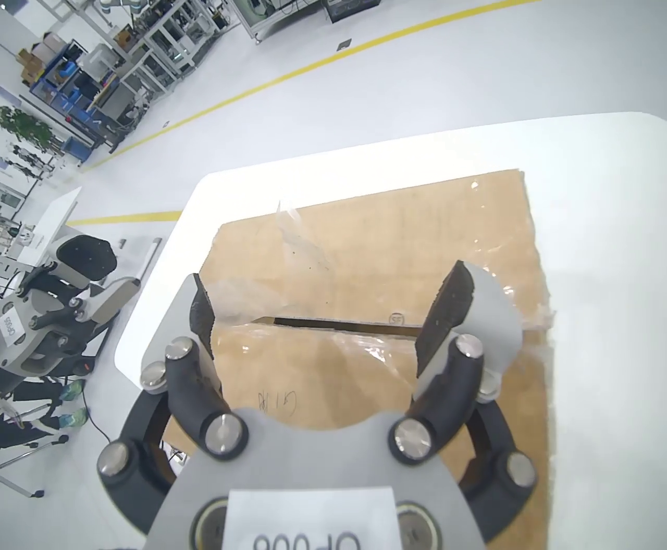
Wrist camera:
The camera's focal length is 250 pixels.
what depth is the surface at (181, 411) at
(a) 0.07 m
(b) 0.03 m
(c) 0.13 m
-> (a) 0.07 m
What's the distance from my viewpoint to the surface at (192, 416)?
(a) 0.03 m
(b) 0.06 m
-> (b) 0.06 m
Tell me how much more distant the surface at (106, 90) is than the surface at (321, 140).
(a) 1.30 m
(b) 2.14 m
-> (b) 2.14 m
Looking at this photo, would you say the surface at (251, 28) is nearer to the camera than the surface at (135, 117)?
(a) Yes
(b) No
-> (a) Yes
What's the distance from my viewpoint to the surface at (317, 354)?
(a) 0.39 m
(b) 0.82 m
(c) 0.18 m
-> (c) 0.18 m
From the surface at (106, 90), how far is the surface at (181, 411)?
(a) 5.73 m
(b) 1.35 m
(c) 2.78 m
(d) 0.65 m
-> (a) 5.73 m
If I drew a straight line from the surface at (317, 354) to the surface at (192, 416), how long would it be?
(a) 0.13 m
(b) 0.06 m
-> (a) 0.13 m
